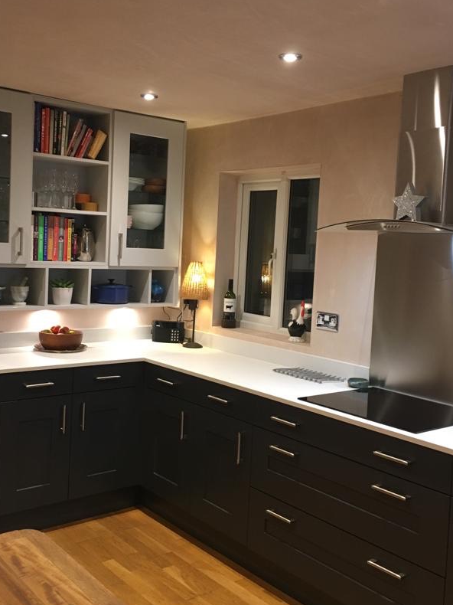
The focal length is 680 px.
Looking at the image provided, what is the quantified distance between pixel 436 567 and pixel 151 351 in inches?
85.0

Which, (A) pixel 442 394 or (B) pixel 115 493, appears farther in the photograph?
(B) pixel 115 493

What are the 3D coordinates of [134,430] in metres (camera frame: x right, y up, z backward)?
(-0.54, -0.74, -3.93)

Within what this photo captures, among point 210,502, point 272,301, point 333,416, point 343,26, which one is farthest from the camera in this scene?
point 272,301

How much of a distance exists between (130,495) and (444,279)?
7.21 ft

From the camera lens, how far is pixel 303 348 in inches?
152

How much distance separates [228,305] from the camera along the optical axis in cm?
445

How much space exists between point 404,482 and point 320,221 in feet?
5.29

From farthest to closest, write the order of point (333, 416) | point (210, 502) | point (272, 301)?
point (272, 301)
point (210, 502)
point (333, 416)

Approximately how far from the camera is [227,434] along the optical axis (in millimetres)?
3378

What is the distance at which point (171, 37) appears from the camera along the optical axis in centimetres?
255

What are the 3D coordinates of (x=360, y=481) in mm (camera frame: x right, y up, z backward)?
(530, -711, -2733)

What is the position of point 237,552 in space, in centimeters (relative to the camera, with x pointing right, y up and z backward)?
(5, -124, -339)

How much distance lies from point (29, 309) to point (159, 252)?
0.93m

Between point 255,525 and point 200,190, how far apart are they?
89.6 inches

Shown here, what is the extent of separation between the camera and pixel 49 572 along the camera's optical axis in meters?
1.46

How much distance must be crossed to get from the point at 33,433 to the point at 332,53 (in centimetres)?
235

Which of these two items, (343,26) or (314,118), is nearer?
(343,26)

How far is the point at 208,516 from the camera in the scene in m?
3.49

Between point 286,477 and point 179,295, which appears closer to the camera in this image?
point 286,477

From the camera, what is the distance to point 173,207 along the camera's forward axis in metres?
4.37

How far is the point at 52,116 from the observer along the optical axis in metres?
3.82

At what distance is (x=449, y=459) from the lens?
242 centimetres
